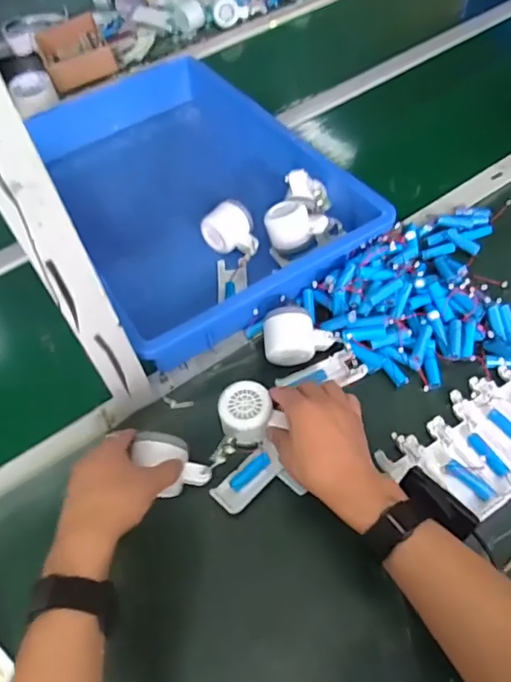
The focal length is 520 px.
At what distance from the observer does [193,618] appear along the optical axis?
501mm

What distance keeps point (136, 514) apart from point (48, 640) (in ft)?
0.376

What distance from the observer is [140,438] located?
54.7cm

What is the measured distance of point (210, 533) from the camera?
530 mm

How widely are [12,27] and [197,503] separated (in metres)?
1.250

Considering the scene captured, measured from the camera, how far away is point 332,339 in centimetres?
62.6

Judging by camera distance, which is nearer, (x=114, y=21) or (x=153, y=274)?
(x=153, y=274)

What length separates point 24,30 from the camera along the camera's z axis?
122.3cm

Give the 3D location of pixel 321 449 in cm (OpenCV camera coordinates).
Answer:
(6.0, 9.7, 46.3)

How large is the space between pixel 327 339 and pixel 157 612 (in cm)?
34.7

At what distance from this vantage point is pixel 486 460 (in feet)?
1.764

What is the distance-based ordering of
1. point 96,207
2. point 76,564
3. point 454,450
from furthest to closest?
point 96,207 > point 454,450 > point 76,564

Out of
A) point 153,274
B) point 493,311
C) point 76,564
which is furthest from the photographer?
point 153,274

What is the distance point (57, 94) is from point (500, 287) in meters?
0.941

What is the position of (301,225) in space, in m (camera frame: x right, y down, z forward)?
(0.061, -0.155, 0.693)

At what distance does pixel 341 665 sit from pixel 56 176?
0.810 metres

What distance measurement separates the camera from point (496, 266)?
2.301 feet

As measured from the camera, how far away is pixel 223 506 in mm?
527

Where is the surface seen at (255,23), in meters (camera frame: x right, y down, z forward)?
(-0.001, -0.769, 1.249)

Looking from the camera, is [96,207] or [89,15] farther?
[89,15]

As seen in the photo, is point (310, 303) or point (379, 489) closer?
point (379, 489)

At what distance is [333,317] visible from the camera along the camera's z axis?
636mm

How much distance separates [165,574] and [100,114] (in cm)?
79.4
